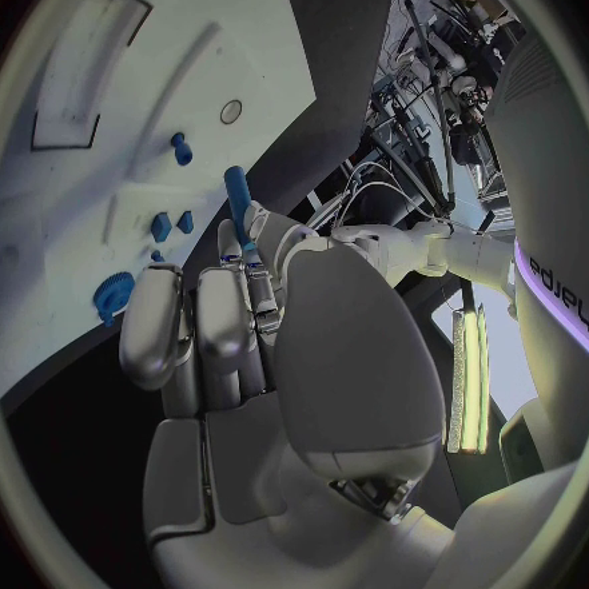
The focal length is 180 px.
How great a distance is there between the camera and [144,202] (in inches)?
5.09

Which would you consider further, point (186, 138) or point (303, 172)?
point (303, 172)

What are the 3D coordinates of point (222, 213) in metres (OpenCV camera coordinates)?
(-0.126, -0.112, 0.286)

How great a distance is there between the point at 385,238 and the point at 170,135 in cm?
32.5

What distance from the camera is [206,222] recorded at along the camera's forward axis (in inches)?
10.41

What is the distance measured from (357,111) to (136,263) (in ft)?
1.48

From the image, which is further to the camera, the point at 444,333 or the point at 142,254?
the point at 444,333

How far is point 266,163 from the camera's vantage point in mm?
260

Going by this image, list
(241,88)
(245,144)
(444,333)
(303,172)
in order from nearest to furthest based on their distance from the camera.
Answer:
(241,88) → (245,144) → (303,172) → (444,333)

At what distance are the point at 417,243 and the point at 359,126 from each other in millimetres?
278

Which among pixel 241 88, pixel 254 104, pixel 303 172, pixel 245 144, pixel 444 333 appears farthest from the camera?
pixel 444 333

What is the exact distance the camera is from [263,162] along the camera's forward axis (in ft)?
0.82

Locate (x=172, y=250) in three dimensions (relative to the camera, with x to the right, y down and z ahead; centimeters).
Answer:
(-18.9, -5.3, 23.9)

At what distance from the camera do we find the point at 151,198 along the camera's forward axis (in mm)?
133

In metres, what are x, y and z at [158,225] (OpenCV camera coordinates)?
(-0.146, -0.058, 0.154)

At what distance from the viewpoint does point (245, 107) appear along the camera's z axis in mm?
132

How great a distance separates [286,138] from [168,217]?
190mm

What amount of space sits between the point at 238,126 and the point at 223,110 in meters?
0.03

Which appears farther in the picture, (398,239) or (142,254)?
(398,239)

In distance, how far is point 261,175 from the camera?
28.1cm

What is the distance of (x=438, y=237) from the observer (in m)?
0.34

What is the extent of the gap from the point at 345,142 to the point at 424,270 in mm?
337

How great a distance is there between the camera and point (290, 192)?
471mm
